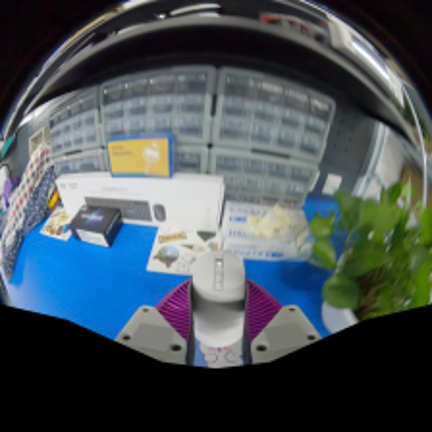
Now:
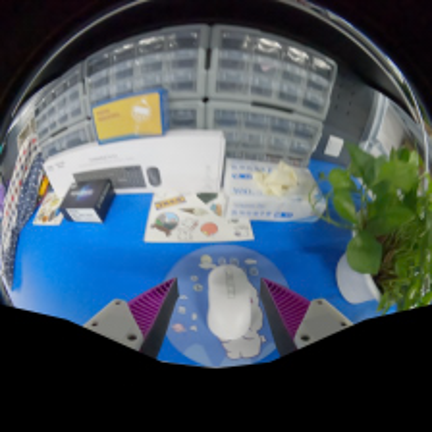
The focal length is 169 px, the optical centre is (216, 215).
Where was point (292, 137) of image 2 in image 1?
[288, 181]
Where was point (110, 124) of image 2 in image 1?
[123, 160]
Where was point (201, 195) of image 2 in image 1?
[201, 233]
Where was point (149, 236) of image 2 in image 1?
[151, 265]
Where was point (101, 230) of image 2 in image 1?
[108, 255]
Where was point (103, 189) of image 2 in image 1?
[112, 218]
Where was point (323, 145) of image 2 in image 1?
[321, 184]
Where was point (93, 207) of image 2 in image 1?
[102, 232]
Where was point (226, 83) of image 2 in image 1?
[229, 131]
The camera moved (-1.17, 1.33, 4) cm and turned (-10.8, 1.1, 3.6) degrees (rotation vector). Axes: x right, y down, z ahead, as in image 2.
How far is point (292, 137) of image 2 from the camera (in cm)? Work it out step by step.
Same point in image 1: (288, 181)
Lens distortion: too large to triangulate
Estimated depth ≈ 34.6 cm
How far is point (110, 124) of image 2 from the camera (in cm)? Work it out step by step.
Same point in image 1: (123, 160)
Lens distortion: too large to triangulate
Estimated depth ≈ 23.4 cm
